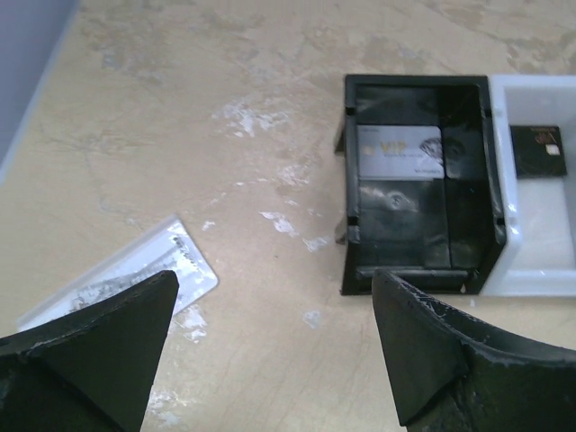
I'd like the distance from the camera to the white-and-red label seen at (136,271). It's roughly 0.329 metres from the lens.
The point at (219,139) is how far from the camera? The camera is 0.360 metres from the point at (219,139).
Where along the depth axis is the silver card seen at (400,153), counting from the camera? 0.349 metres or so.
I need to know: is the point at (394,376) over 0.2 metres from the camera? Nope.
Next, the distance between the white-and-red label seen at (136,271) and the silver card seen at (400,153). Just about 0.281 metres.
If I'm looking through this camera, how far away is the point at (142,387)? It's roughly 0.112 metres from the lens.
